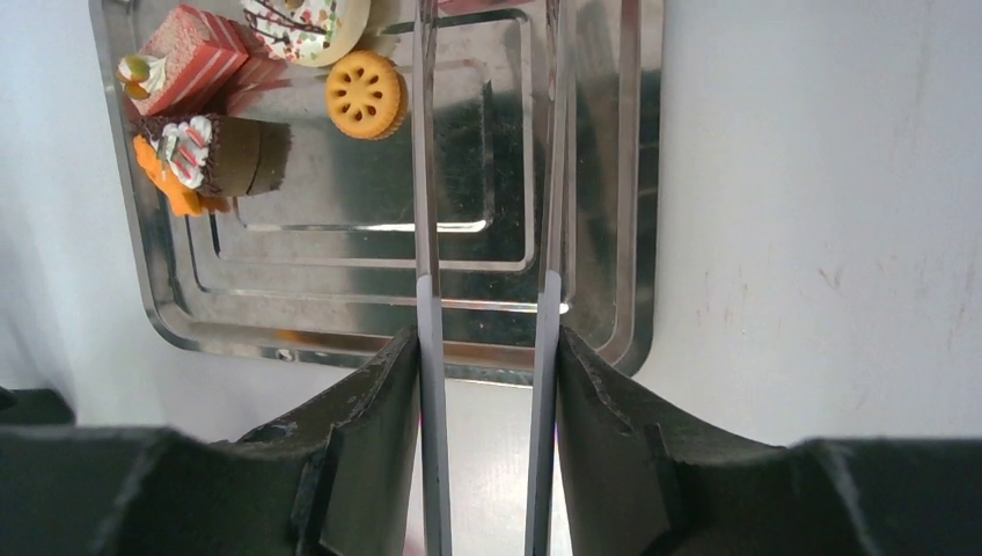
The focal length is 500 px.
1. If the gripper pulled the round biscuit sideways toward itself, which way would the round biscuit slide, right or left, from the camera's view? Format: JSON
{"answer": "right"}
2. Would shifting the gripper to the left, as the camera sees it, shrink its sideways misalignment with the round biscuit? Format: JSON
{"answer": "yes"}
